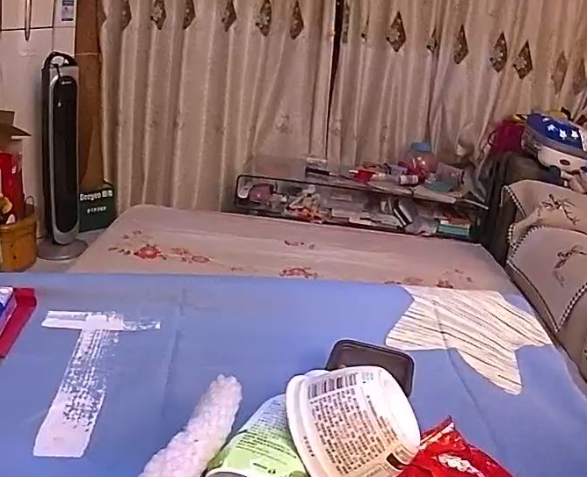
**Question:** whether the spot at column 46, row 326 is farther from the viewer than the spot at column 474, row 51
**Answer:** No

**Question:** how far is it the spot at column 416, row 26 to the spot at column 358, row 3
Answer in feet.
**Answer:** Roughly 1.1 ft

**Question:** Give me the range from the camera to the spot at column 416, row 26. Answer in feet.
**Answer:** Roughly 9.1 ft

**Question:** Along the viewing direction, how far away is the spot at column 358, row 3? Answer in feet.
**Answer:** Roughly 9.0 ft

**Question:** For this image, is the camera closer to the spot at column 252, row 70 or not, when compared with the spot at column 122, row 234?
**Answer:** No

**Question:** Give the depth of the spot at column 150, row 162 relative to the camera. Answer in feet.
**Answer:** Roughly 9.5 ft

